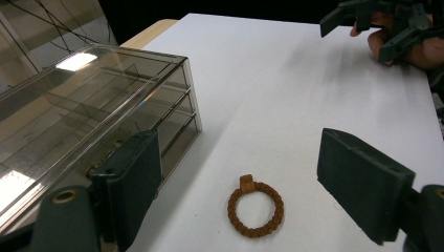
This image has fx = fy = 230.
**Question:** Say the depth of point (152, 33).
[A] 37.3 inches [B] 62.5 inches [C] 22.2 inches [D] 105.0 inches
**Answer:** [C]

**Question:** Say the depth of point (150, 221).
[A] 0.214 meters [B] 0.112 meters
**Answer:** [A]

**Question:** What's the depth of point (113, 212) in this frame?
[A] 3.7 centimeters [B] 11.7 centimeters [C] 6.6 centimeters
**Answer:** [C]

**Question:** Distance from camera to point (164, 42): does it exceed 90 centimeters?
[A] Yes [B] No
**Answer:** [B]

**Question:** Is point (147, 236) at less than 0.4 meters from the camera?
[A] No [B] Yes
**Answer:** [B]

